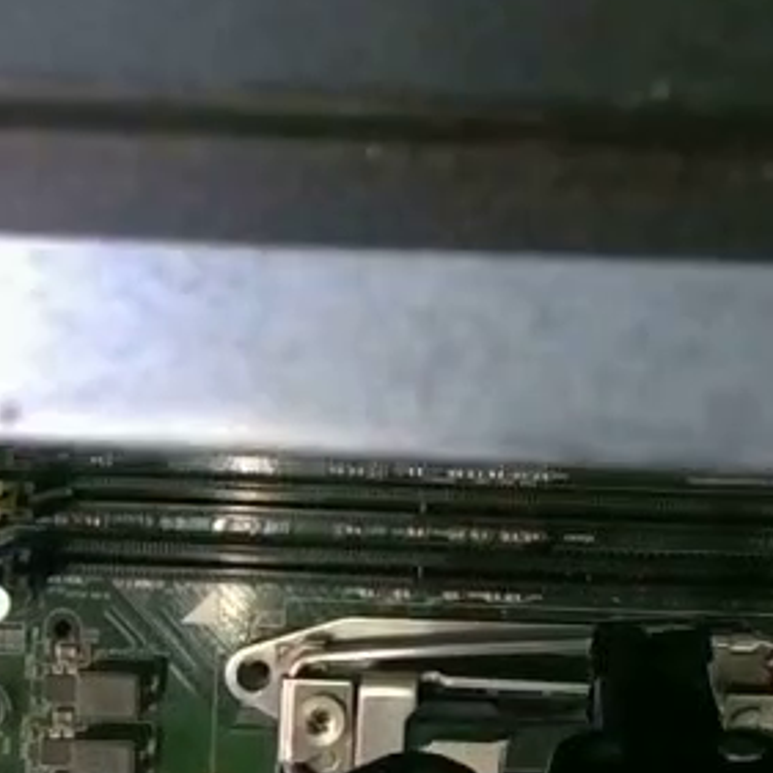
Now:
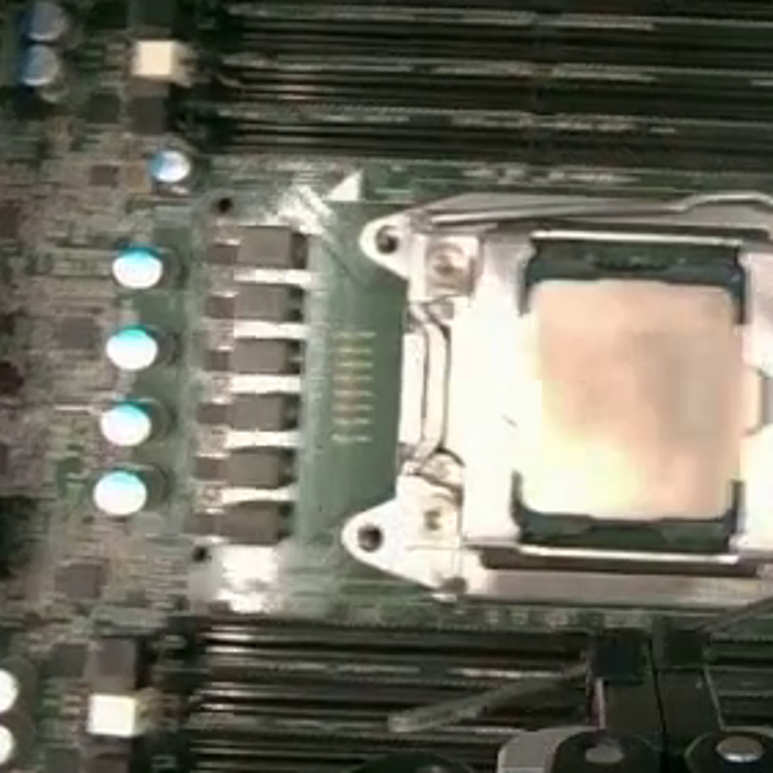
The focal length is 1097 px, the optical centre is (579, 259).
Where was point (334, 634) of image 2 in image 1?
out of view
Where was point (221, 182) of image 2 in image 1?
[58, 601]
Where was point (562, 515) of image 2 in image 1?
out of view
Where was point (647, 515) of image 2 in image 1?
out of view
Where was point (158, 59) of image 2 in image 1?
out of view
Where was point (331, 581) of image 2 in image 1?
out of view
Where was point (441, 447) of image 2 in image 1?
out of view
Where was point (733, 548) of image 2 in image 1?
out of view
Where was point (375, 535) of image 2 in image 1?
out of view
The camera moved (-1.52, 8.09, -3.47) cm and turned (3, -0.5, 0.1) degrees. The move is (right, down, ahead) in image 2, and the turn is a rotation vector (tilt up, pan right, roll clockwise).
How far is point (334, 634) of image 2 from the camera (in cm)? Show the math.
Same point in image 1: out of view, so can't triangulate
Depth by eye ~ 20.1 cm
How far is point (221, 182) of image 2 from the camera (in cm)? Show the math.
Same point in image 1: (58, 601)
Lens distortion: small
Without the rotation = (58, 601) rotated by (-3, 0.5, -0.1) degrees = (61, 664)
Shift in y = 664 - 182 = 482 px
Pixels from centre = 664 - 259 = 405 px
Depth = (focal length * move down - pixels from centre * move ahead) / shift = (1097 * 8.09 - 405 * (-3.47)) / 482 = (8874.73 - (-1405.35)) / 482 = 10280.08 / 482 = 21.3 cm
